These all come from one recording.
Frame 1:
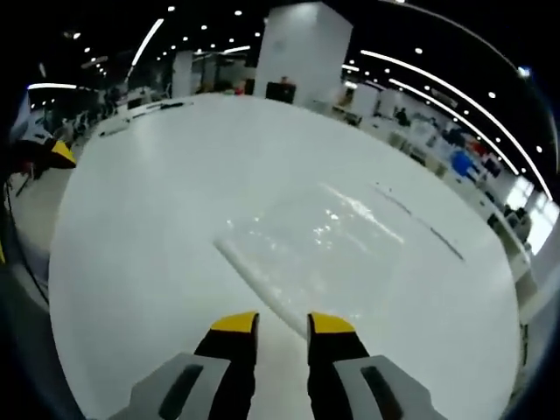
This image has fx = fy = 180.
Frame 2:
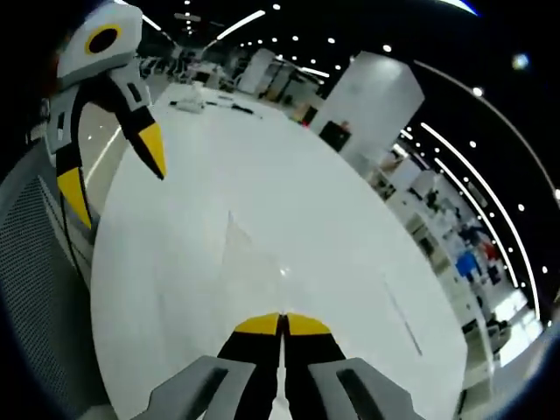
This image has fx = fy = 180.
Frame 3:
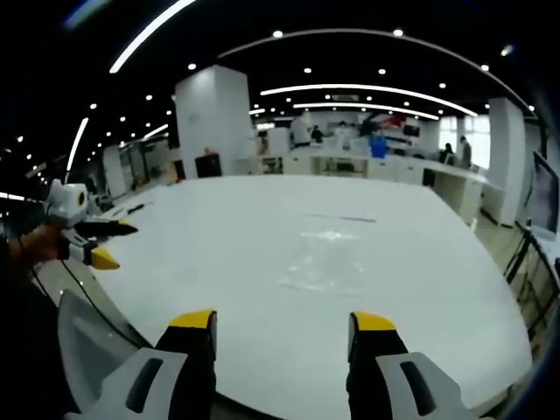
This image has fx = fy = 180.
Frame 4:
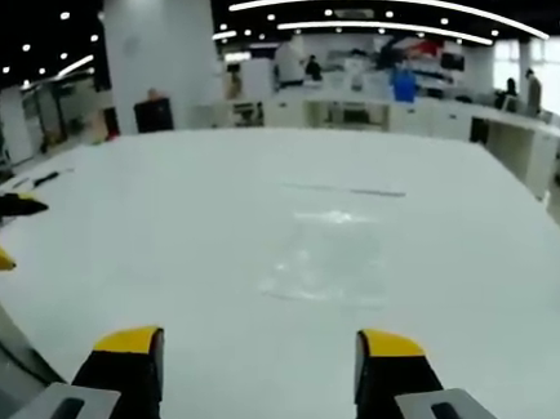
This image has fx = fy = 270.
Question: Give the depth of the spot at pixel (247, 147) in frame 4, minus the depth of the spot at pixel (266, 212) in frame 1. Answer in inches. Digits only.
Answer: 28.8

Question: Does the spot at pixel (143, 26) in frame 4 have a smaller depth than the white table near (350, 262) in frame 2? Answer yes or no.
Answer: No

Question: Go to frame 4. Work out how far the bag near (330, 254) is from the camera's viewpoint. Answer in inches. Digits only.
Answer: 16.3

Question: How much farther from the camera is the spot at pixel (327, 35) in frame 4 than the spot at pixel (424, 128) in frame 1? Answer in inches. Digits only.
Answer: 126.2

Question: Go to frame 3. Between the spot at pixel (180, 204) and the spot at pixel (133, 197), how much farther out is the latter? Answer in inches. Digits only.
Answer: 14.0

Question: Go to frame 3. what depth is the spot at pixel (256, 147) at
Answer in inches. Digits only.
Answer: 100.9

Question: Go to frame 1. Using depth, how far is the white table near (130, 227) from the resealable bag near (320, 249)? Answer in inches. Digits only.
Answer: 9.4

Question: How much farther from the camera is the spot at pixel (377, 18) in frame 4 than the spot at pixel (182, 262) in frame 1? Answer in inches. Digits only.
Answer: 160.6

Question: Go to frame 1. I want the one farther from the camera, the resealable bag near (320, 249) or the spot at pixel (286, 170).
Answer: spot at pixel (286, 170)

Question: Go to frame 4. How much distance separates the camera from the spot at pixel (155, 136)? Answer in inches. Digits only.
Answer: 52.4

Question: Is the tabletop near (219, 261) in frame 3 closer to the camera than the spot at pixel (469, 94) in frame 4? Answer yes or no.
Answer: Yes

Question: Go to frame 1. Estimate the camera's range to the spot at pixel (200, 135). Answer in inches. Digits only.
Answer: 16.5

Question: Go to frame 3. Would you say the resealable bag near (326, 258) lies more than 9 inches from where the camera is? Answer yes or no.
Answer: Yes

